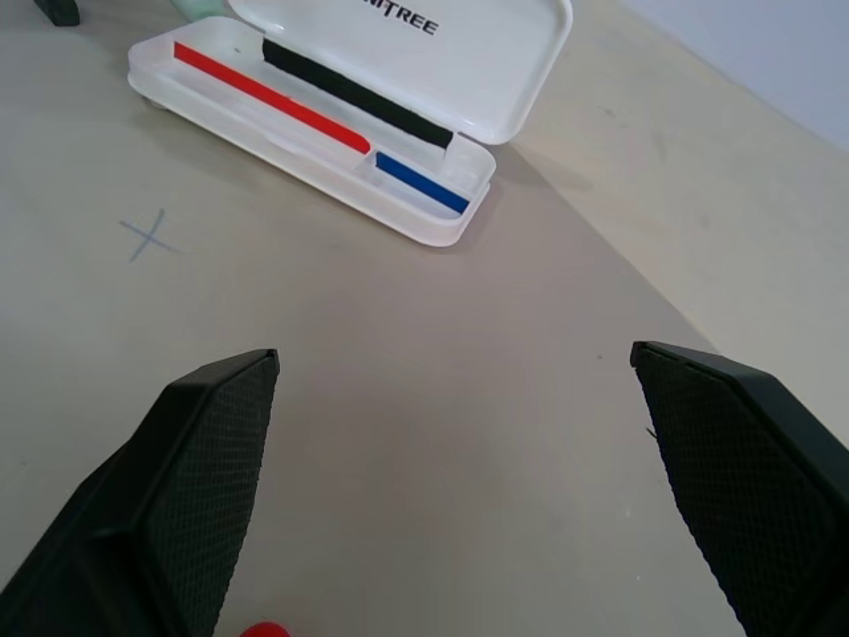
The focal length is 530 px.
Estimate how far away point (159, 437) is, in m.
0.065
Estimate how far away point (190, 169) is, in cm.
25.7
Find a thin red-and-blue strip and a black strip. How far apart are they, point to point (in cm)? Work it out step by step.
Thin red-and-blue strip: at (293, 108), depth ≈ 27.4 cm
Black strip: at (352, 97), depth ≈ 31.2 cm
Gap in the image plane ≈ 3.4 cm
Depth gap = 31.2 - 27.4 = 3.8 cm
Straight-line distance = √(gap in the image plane² + depth gap²) = √(3.4² + 3.8²) = 5.1 cm
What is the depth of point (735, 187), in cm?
41.6
